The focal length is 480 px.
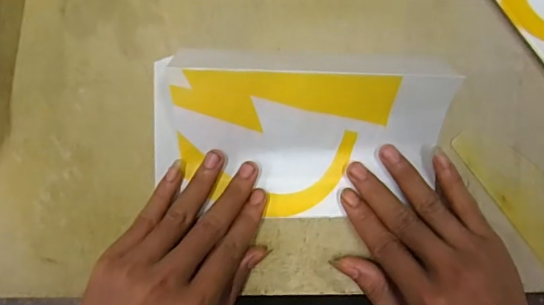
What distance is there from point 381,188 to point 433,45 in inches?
4.24

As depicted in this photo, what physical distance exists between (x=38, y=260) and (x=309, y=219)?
0.599 ft

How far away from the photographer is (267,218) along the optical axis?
0.327 metres

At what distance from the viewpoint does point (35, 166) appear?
12.79 inches

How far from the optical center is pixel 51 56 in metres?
0.323

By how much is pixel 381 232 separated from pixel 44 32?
25.9cm

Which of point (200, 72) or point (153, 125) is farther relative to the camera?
point (153, 125)

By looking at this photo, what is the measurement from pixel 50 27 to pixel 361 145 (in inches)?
8.74

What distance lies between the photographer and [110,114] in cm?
32.4

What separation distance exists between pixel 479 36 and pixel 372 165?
11.8cm

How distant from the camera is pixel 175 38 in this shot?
0.323 m

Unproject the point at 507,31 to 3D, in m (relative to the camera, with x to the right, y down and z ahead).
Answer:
(0.164, -0.085, 0.323)

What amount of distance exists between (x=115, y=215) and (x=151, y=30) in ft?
0.417

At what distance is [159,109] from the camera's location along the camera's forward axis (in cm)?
32.4

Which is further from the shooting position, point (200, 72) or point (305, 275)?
point (305, 275)

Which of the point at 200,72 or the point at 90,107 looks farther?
the point at 90,107

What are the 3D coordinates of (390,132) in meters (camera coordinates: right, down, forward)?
(0.079, -0.014, 0.314)

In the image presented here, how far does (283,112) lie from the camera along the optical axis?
0.295 m

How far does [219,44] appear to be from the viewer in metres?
0.322

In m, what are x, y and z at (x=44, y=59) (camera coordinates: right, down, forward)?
(-0.151, -0.062, 0.323)

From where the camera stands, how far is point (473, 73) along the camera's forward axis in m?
0.327
